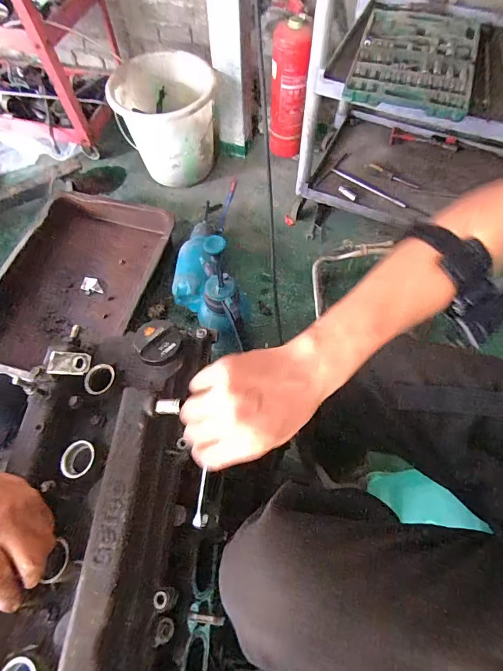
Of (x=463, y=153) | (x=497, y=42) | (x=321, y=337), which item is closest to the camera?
(x=321, y=337)

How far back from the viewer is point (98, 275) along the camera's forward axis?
3.891ft

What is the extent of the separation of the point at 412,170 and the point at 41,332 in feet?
4.48

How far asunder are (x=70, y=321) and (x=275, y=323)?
2.018 feet

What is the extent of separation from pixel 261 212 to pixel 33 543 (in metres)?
1.19

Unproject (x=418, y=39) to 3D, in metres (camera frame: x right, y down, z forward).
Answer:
(0.432, -0.765, 0.957)

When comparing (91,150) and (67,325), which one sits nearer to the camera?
(67,325)

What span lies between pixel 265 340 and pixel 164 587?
31.45 inches

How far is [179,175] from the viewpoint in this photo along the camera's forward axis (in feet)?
4.32

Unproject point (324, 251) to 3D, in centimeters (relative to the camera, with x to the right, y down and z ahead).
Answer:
(25.3, -29.0, 128.5)

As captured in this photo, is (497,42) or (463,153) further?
(463,153)

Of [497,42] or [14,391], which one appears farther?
[497,42]

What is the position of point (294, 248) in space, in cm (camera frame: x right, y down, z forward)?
(14.6, -29.8, 127.3)

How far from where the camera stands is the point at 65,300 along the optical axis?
1.14 m

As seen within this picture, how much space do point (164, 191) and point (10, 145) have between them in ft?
2.22

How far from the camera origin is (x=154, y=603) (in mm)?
339

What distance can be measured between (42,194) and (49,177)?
0.06 meters

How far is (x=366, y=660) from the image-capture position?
254 mm

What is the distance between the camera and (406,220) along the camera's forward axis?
45.73 inches

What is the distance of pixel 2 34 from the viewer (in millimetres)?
1066

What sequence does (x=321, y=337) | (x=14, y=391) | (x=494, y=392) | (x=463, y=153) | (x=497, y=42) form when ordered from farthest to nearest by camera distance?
(x=463, y=153)
(x=497, y=42)
(x=14, y=391)
(x=494, y=392)
(x=321, y=337)

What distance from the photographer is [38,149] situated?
4.749 feet

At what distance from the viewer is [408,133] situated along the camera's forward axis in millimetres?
1312
